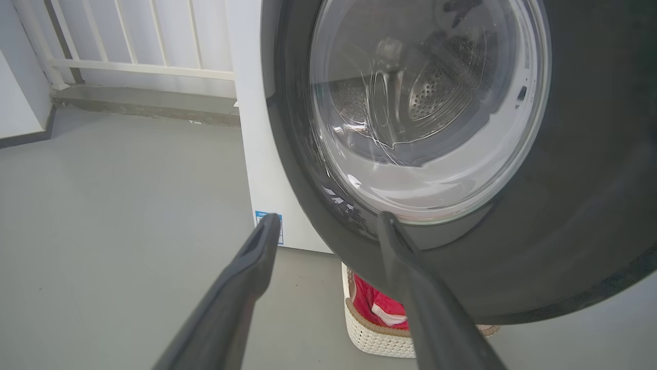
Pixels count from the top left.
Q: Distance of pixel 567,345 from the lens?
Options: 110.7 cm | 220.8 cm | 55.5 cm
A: 55.5 cm
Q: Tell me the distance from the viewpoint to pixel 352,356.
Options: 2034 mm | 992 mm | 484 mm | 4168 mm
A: 484 mm
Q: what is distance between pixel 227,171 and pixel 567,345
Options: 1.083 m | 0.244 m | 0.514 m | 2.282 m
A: 1.083 m
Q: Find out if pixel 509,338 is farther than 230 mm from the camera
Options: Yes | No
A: Yes
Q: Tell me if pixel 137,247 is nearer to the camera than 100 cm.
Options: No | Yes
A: Yes
